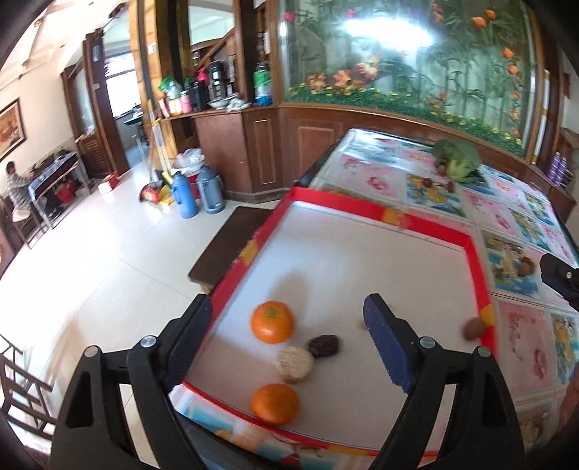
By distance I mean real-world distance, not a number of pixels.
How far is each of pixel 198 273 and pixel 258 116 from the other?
112.1 centimetres

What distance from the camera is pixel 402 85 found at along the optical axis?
3.157 ft

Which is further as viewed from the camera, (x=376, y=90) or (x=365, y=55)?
(x=376, y=90)

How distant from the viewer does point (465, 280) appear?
0.21 meters

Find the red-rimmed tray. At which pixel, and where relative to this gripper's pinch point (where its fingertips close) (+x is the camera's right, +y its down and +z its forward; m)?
(471, 250), offset (0.245, -0.018, 0.090)

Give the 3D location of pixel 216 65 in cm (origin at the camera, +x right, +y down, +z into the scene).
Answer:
(-52.9, -130.7, 124.6)

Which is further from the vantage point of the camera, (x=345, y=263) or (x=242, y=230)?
(x=242, y=230)

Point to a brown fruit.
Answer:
(475, 328)

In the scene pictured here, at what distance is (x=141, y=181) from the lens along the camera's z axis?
7.461 ft

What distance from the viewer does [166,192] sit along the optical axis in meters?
1.87

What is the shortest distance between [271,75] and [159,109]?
1021mm

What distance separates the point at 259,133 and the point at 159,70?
1.10 m

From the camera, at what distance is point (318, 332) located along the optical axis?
175 mm

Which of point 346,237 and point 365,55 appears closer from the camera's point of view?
point 346,237

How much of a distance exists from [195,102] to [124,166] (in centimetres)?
231.2

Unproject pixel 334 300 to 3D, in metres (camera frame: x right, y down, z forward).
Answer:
(0.044, 0.058, 0.199)

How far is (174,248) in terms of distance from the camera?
1.38 metres

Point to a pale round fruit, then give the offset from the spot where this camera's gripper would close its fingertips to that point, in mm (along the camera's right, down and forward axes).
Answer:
(295,363), offset (6, 55, 11)

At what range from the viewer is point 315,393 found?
0.449 ft

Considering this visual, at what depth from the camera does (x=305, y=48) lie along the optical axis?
1006mm
